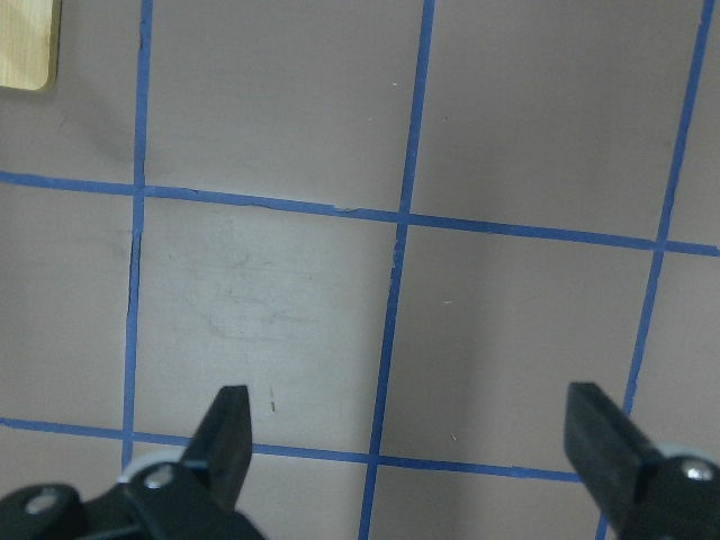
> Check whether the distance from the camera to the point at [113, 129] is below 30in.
Yes.
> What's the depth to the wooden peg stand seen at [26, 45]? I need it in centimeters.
43.9cm.
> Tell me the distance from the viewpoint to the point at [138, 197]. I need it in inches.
18.4in.
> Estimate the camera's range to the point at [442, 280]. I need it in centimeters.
48.1cm.
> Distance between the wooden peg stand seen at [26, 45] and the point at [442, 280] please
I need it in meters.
0.409m.
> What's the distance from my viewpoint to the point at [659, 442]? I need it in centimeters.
51.0cm.
